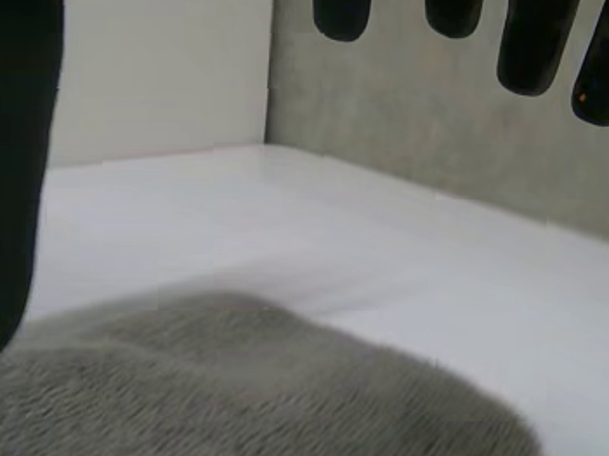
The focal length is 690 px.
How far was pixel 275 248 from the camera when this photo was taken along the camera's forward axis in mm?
549

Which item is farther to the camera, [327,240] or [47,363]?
[327,240]

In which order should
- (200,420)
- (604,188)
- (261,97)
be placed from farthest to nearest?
1. (261,97)
2. (604,188)
3. (200,420)

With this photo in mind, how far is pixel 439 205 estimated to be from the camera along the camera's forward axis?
2.417 feet

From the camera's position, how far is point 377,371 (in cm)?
35.7

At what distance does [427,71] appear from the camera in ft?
2.577

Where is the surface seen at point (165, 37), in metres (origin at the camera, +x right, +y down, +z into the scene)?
(-0.163, -0.224, 0.825)

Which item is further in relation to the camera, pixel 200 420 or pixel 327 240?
pixel 327 240

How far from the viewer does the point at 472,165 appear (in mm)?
762

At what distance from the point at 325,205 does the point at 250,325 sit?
0.996 ft

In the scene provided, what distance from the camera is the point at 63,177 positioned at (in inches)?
28.68

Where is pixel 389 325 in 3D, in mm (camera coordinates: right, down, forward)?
(54, 62, 432)

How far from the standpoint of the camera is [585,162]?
2.203ft

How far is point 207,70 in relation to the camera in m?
0.878

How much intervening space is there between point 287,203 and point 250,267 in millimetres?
190

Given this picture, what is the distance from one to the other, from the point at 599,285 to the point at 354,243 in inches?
7.92

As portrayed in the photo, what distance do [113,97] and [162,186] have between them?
0.152 metres

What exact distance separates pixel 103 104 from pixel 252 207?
24.8cm

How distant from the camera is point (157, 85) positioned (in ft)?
2.730

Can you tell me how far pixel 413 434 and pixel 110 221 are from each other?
368mm

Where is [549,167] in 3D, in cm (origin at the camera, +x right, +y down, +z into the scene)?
(25.0, -6.2, 69.9)

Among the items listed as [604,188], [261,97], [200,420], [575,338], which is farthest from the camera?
[261,97]
